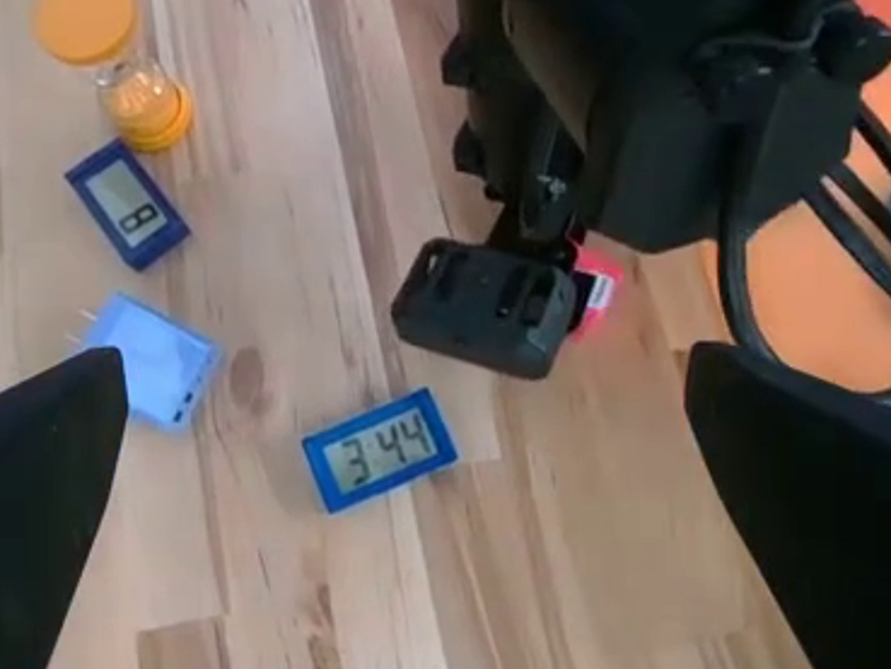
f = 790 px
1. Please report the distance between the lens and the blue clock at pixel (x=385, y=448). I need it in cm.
The estimated depth of the blue clock at pixel (x=385, y=448) from the camera is 34.9 cm.
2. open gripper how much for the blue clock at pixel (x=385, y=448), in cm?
The real width of the blue clock at pixel (x=385, y=448) is roughly 3.5 cm.
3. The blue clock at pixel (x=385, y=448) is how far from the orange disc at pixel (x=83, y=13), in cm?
The actual distance between the orange disc at pixel (x=83, y=13) and the blue clock at pixel (x=385, y=448) is close to 22.9 cm.
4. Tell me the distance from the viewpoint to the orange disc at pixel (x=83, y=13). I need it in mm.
The orange disc at pixel (x=83, y=13) has a depth from the camera of 331 mm.
